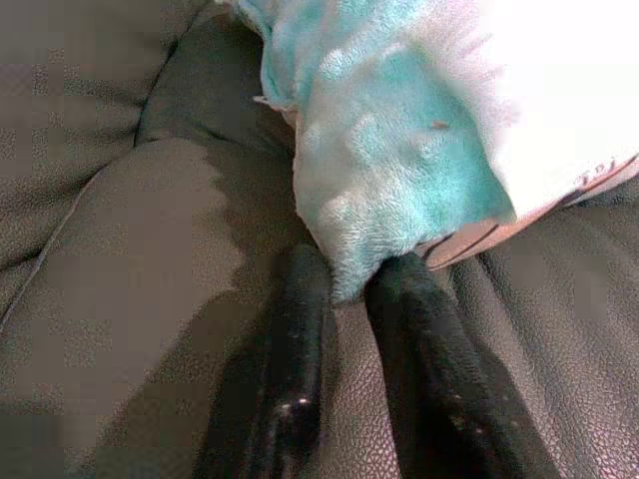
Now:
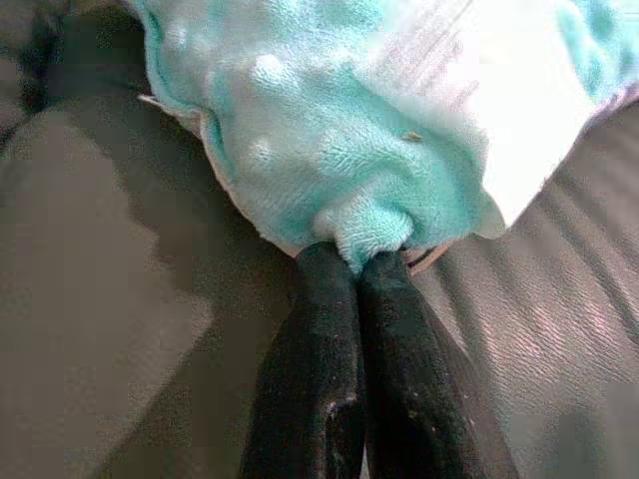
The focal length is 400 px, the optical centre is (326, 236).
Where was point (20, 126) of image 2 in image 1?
[105, 167]
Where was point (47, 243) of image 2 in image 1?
[80, 310]
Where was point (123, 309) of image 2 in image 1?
[121, 404]
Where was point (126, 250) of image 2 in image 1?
[141, 335]
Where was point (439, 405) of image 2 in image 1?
on the gripper
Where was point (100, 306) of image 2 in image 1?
[102, 395]
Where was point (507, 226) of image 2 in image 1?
moved
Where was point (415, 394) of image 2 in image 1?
on the gripper
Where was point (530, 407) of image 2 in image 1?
out of view
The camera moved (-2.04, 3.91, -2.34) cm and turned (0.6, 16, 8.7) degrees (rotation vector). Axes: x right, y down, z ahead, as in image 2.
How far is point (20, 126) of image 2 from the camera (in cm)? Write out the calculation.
Same point in image 1: (105, 167)
Lens distortion: too large to triangulate
Estimated depth ≈ 17.8 cm
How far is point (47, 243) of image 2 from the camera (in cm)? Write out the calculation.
Same point in image 1: (80, 310)
Lens distortion: too large to triangulate
Estimated depth ≈ 12.9 cm
